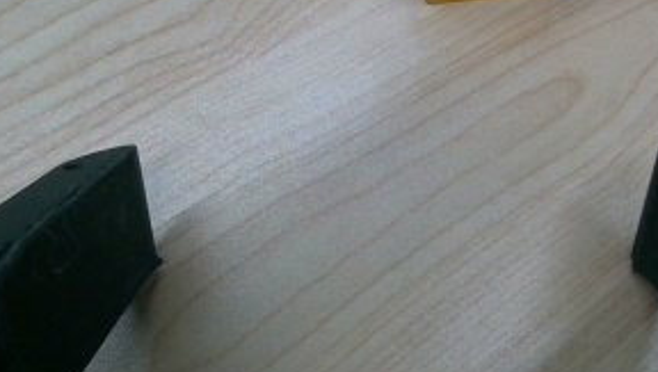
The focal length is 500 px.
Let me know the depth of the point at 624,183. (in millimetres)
97 mm.
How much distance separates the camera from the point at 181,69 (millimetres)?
Looks like 113 mm.
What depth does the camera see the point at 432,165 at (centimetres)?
About 10.1 cm from the camera.
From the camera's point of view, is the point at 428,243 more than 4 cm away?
yep
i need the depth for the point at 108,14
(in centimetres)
11.9 cm, roughly.
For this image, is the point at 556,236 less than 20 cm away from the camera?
yep
